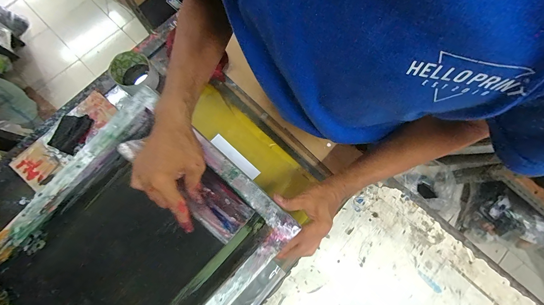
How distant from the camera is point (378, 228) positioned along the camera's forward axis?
1.587ft

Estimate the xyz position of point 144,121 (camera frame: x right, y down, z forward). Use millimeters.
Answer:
(-231, -56, 439)

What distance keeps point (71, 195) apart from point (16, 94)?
109.6cm

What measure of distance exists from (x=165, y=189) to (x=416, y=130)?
0.38 m

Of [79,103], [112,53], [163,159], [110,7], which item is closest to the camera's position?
[163,159]

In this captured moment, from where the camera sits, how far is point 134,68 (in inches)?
20.91

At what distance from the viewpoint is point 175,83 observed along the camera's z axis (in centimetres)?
33.6

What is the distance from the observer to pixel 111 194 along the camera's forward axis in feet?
1.45

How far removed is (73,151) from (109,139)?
0.479ft

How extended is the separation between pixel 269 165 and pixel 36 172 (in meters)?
0.46

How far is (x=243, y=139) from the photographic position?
1.844 feet

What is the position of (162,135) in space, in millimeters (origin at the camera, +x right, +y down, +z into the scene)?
(-143, -23, 317)

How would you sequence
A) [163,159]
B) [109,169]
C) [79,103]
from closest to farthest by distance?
[163,159]
[109,169]
[79,103]

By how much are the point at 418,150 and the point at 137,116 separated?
0.46 meters

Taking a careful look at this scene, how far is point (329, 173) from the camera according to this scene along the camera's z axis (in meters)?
0.50

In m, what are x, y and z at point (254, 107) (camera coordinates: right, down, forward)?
(-0.037, -0.097, 0.527)

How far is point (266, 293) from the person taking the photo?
1.473ft

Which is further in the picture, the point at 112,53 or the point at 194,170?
the point at 112,53

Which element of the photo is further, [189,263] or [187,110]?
[189,263]

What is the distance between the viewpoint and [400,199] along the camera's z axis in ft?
1.63

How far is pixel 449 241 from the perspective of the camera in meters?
0.48

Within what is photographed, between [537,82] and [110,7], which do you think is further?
[110,7]

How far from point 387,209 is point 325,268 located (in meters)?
0.17
